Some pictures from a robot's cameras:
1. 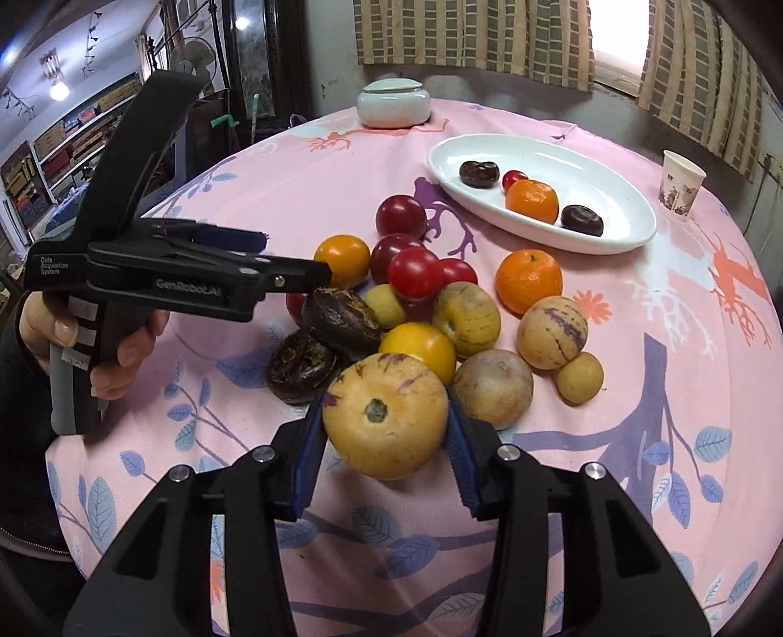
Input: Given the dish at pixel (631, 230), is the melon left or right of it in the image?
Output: left
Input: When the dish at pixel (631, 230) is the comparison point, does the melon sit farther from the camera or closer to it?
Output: closer
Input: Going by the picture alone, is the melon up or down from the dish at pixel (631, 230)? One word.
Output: down
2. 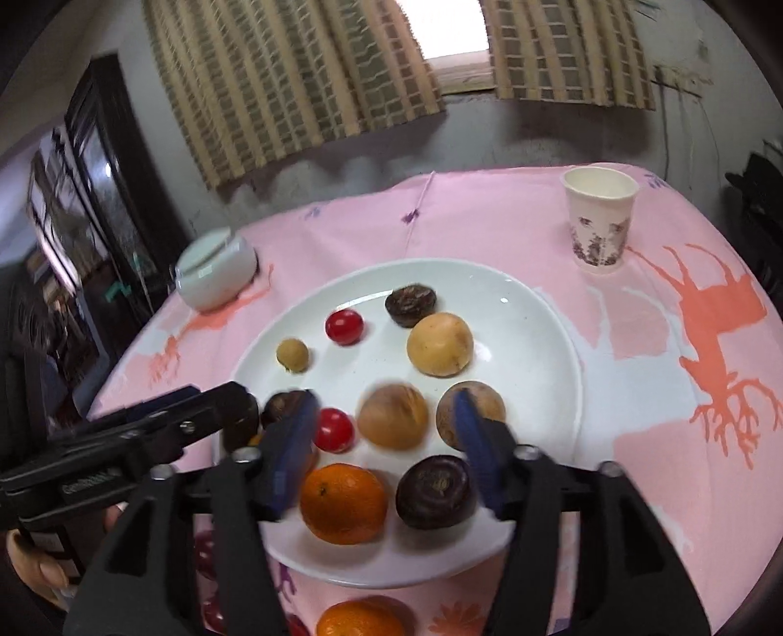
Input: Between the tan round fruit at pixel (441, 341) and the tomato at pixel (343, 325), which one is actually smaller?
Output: tomato
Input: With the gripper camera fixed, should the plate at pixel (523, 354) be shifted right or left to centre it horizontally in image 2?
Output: left
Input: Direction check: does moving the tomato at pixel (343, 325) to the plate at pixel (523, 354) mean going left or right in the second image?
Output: right
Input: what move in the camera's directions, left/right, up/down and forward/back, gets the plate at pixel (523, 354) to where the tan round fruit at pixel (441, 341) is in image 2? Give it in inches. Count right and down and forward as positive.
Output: [-2.3, -0.4, 0.1]
